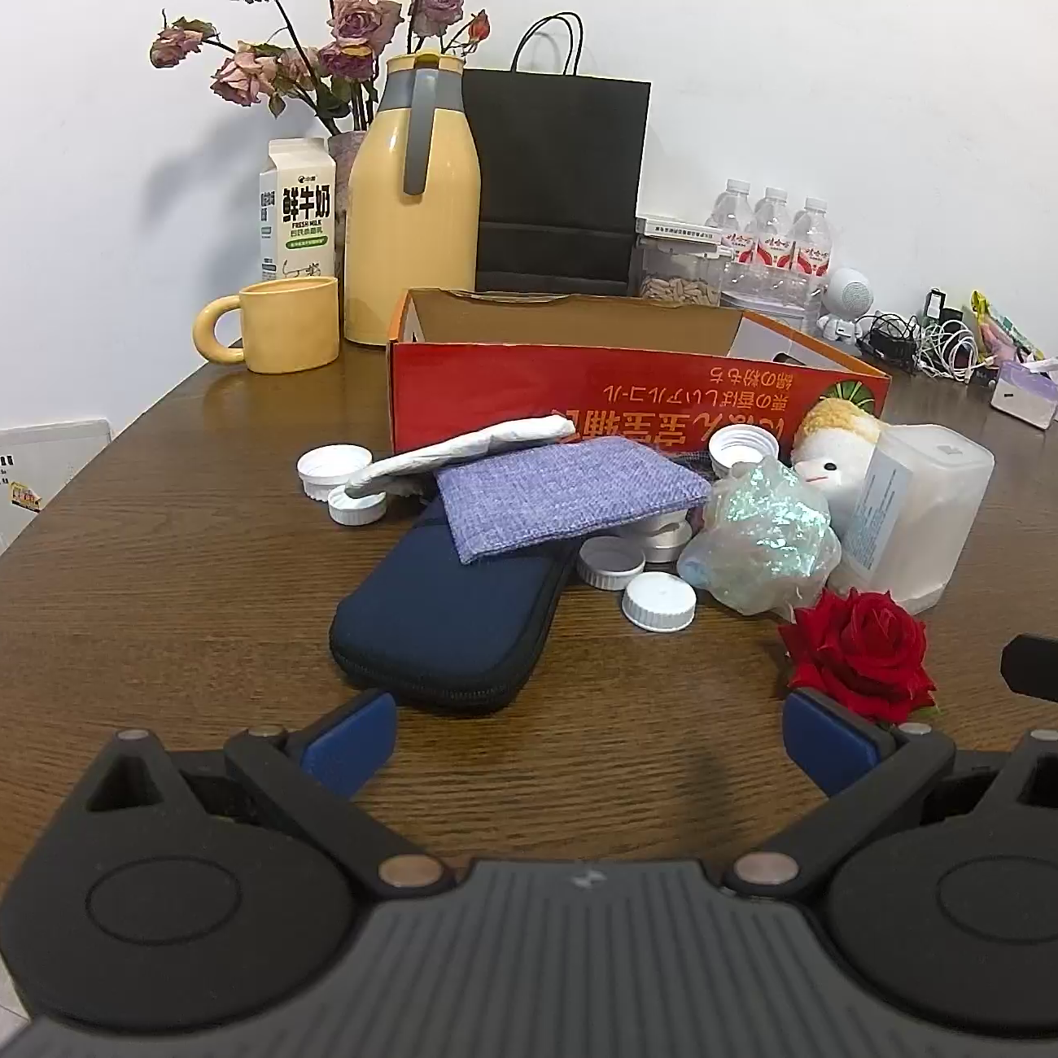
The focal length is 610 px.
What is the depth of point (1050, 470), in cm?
51.4
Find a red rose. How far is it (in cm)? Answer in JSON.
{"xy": [859, 648], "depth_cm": 19.7}
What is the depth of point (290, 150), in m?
0.514
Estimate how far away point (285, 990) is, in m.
0.038
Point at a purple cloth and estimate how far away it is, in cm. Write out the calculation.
Pixel: (510, 501)
Edge pixels: (447, 517), (674, 463)
Size in pixels = √((674 − 447)² + (517 − 463)²) = 233 px
Real size ≈ 9.4 cm
Depth = focal length × real size / size in pixels = 610 × 9.4 / 233 = 24.6 cm
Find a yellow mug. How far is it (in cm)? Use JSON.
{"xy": [289, 317], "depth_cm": 45.9}
